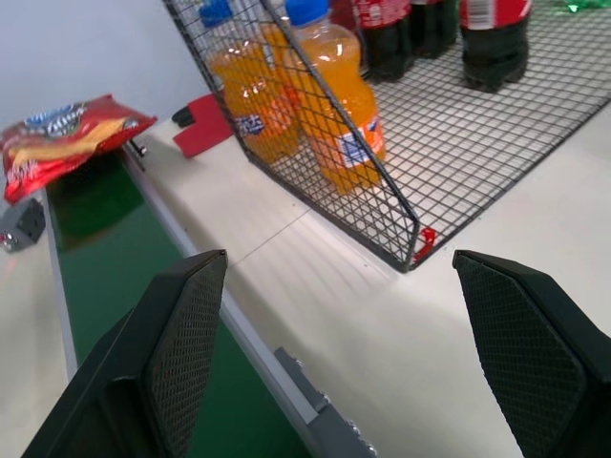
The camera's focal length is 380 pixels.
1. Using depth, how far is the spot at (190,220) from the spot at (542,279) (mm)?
369 millimetres
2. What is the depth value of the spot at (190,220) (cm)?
40.2 centimetres
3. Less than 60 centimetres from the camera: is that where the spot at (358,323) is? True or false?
true
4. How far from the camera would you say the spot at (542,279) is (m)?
0.076 metres
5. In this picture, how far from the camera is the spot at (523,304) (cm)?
7.3 centimetres
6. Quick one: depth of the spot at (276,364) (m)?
0.173 metres
